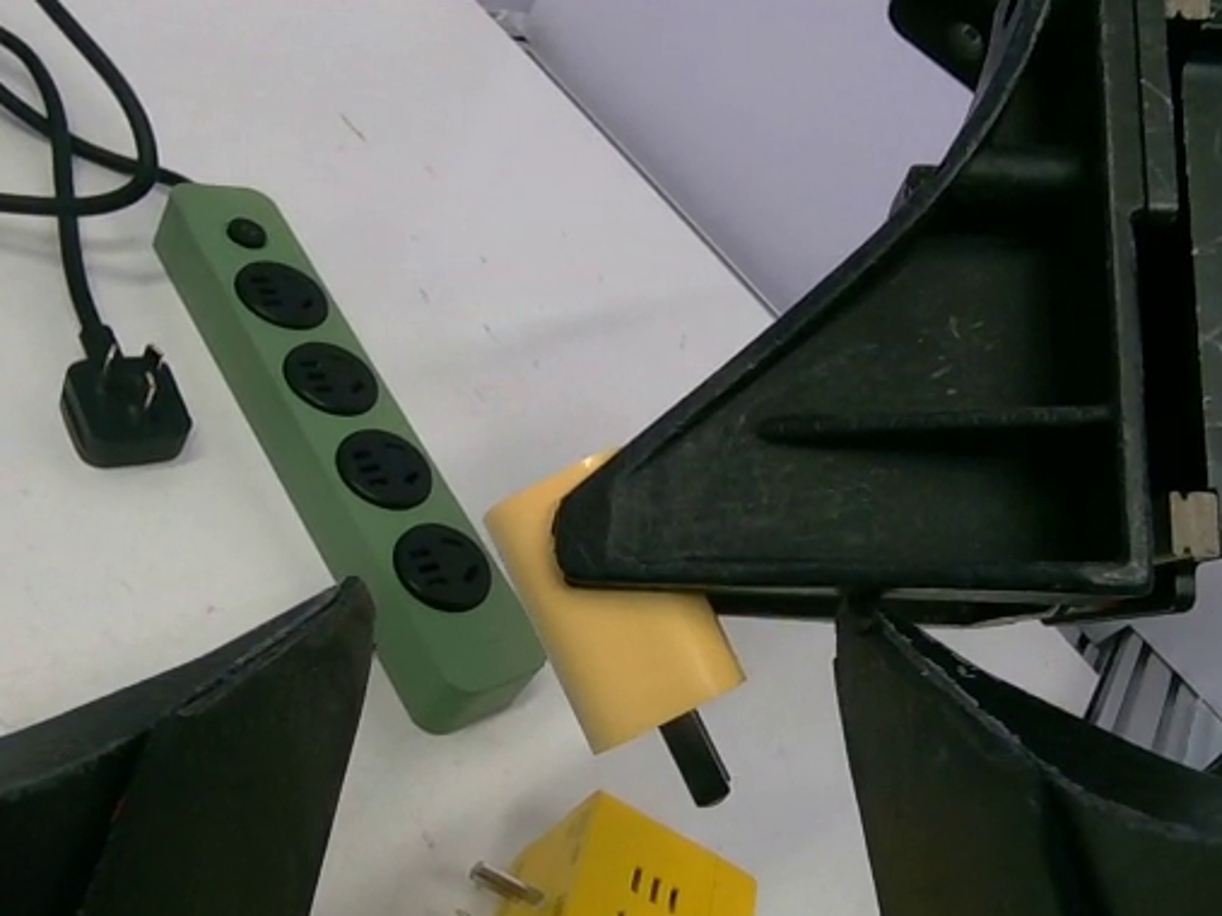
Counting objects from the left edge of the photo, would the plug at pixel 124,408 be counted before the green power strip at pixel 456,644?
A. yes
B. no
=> A
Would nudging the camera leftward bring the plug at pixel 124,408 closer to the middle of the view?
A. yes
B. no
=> A
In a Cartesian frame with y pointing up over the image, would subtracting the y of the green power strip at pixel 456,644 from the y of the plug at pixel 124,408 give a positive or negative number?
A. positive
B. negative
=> A
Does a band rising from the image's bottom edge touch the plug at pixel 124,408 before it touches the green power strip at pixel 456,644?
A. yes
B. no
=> B
